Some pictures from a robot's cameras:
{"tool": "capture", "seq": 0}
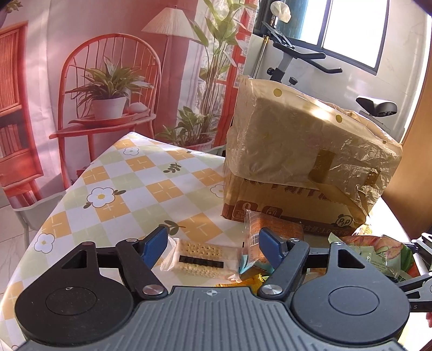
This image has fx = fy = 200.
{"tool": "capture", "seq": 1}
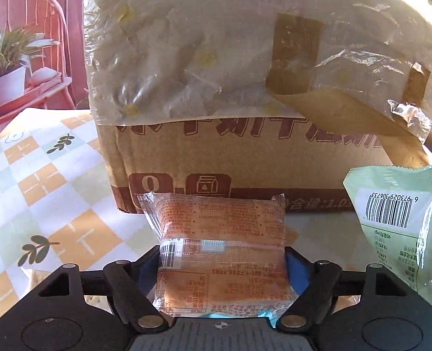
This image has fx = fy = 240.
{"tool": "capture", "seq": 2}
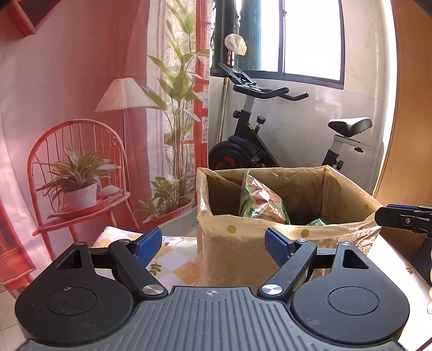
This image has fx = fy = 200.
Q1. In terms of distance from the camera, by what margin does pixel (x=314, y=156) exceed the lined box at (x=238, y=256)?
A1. 0.964 metres

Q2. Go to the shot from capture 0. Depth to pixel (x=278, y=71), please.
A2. 1.067 metres

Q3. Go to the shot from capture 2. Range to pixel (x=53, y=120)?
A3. 0.472 metres

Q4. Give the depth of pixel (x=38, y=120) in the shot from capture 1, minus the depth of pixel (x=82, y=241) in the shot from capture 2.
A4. -0.337 metres

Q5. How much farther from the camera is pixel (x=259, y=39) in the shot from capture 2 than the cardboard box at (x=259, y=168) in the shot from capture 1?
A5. 1.132 metres

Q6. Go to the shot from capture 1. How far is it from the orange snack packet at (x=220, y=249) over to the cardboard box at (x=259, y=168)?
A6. 0.083 metres

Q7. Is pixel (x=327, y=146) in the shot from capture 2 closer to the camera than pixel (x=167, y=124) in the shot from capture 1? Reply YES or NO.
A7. NO

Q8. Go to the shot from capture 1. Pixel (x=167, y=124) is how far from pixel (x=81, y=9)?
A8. 0.689 metres

